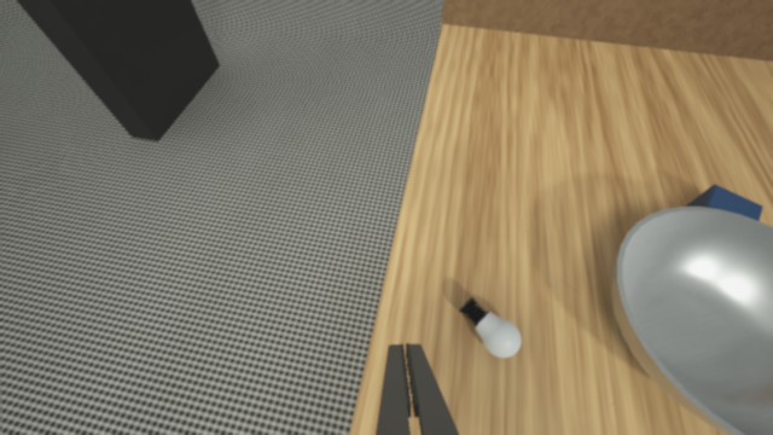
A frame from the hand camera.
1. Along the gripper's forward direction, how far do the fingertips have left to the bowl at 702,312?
~6.7 centimetres
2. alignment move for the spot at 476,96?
9.0 centimetres right; 14.4 centimetres up
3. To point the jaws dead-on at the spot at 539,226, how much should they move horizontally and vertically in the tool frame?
11.4 centimetres right; 2.9 centimetres up
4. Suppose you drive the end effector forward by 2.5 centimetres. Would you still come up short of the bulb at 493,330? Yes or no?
yes
